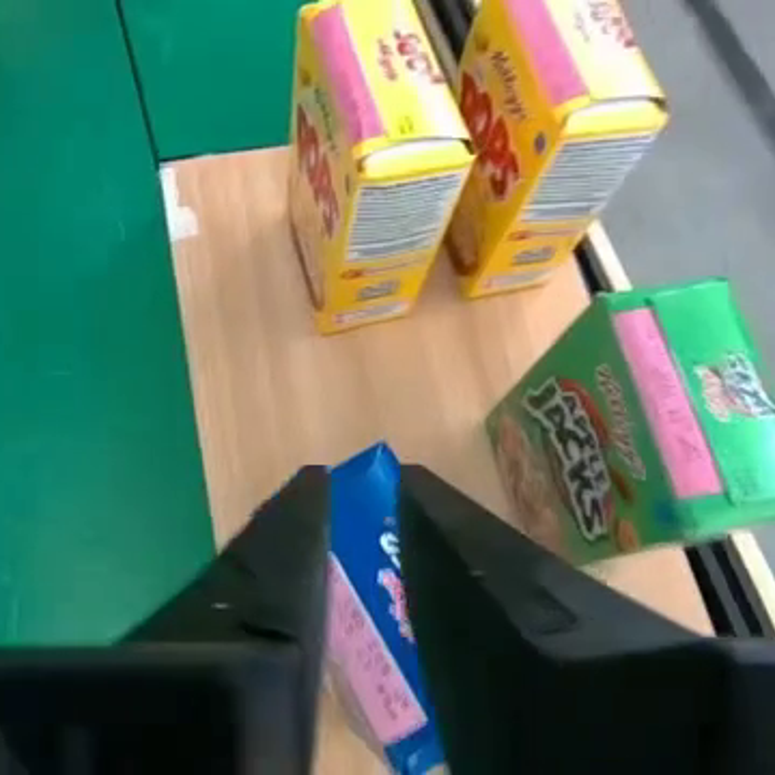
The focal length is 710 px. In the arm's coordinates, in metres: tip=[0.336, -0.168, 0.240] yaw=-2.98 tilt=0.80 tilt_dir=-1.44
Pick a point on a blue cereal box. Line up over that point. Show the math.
Blue cereal box: at (373, 655)
Going straight down, the gripper lands at: (346, 580)
Gap right in the picture ≈ 0.005 m
Gap up in the picture ≈ -0.016 m
Picture right, in the arm's axes = (cos(yaw), sin(yaw)) = (cos(-2.98), sin(-2.98)) = (-0.987, -0.161)
Picture up, in the arm's axes = (-sin(yaw), cos(yaw)) = (0.161, -0.987)
Move = gap right × picture right + gap up × picture up = 0.005 × (-0.987, -0.161) + (-0.016) × (0.161, -0.987) = (-0.008, 0.015) m
New position = tip + move = (0.336, -0.168) + (-0.008, 0.015) = (0.328, -0.153) m
Distance to move = √((-0.008)² + 0.015²) = 0.017 m
Lined up already (within 0.02 m)? 0.017 < 0.02, so yes
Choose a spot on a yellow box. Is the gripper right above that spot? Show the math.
Yellow box: at (379, 132)
Going straight down, the gripper lands at: (346, 580)
Gap right in the picture ≈ 0.013 m
Gap up in the picture ≈ 0.134 m
Picture right, in the arm's axes = (cos(yaw), sin(yaw)) = (cos(-2.98), sin(-2.98)) = (-0.987, -0.161)
Picture up, in the arm's axes = (-sin(yaw), cos(yaw)) = (0.161, -0.987)
Move = gap right × picture right + gap up × picture up = 0.013 × (-0.987, -0.161) + 0.134 × (0.161, -0.987) = (0.009, -0.134) m
New position = tip + move = (0.336, -0.168) + (0.009, -0.134) = (0.345, -0.302) m
Distance to move = √(0.009² + (-0.134)²) = 0.134 m
Lined up (within 0.02 m)? 0.134 ≥ 0.02, so no
